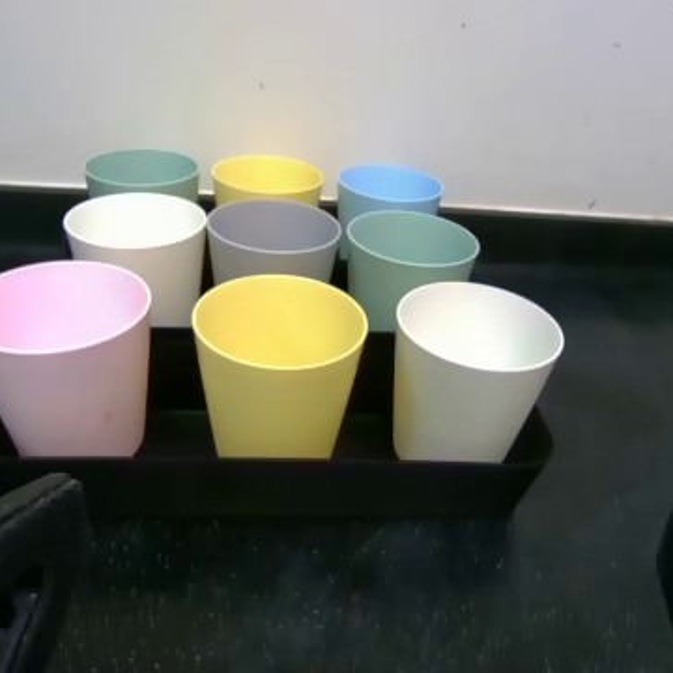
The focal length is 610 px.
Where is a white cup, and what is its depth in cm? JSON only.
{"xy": [477, 376], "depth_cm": 26.4}
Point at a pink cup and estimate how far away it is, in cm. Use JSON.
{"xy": [58, 356], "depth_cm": 24.0}
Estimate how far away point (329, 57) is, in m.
0.487
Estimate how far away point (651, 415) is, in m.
0.391
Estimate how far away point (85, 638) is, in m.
0.232
